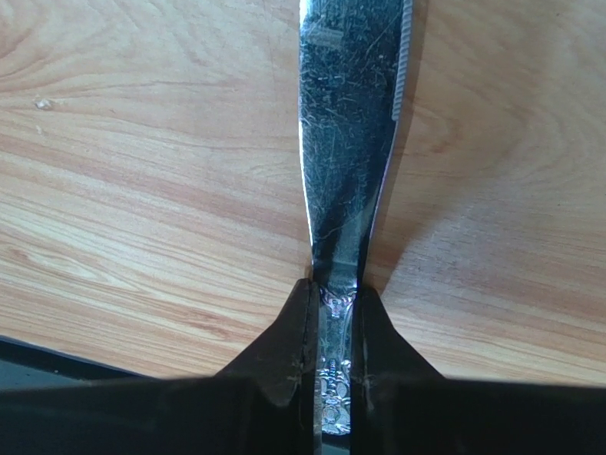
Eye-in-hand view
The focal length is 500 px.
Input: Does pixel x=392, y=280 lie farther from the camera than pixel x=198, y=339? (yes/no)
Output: No.
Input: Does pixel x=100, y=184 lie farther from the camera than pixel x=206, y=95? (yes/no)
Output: Yes.
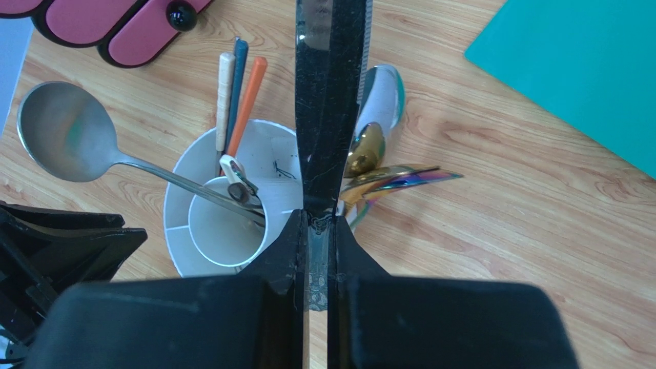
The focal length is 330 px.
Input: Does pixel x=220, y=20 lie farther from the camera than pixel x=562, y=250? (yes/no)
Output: Yes.
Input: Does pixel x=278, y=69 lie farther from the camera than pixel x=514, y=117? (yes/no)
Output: Yes.
